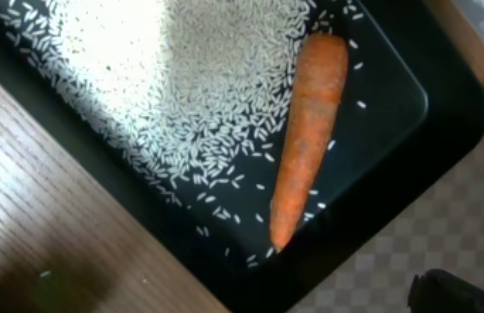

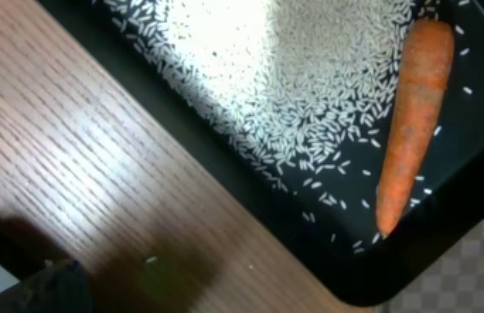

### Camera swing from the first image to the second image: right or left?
Left

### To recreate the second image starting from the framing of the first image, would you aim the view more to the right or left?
Left

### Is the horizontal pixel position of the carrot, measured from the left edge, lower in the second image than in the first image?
No

